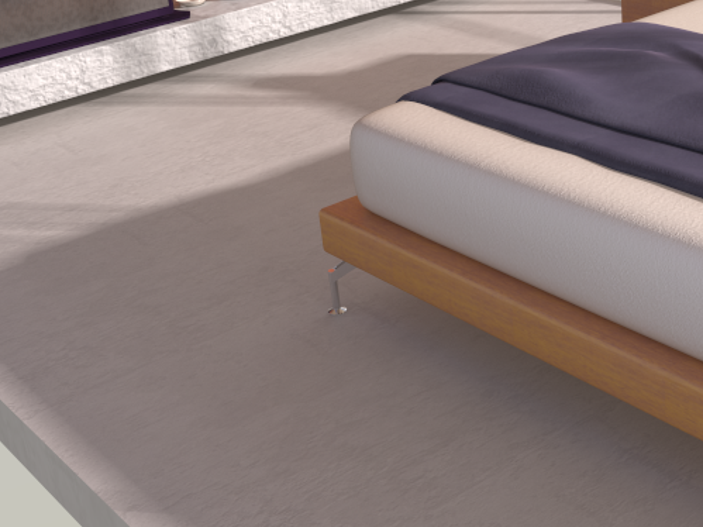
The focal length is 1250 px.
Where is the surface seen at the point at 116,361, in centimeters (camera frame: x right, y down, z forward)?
(-62, 26, 334)

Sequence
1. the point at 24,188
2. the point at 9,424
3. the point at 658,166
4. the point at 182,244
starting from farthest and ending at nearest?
1. the point at 24,188
2. the point at 182,244
3. the point at 9,424
4. the point at 658,166

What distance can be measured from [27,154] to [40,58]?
467 millimetres

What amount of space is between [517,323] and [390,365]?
0.49 metres

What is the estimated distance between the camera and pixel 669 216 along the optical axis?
2441mm

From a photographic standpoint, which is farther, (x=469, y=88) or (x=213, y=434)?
(x=469, y=88)

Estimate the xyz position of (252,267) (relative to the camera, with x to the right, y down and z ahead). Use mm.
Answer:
(-294, 10, 3770)

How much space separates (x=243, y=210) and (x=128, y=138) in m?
0.99

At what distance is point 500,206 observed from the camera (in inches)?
108

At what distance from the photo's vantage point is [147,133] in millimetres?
4986

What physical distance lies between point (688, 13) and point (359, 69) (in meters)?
2.01

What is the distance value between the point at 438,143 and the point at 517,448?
74 centimetres

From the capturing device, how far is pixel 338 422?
2.96m

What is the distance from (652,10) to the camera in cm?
461

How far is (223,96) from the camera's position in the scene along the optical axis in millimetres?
5316

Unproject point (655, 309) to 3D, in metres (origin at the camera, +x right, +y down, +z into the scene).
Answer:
(0.60, 0.09, 2.44)

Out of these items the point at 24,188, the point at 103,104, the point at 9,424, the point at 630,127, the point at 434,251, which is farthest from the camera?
the point at 103,104

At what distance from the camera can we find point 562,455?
108 inches

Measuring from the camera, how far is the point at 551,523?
253 cm

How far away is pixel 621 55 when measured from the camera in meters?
3.28

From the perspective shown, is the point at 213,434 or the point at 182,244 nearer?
the point at 213,434

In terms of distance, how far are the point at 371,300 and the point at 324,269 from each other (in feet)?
0.86

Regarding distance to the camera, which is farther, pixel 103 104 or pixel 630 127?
pixel 103 104
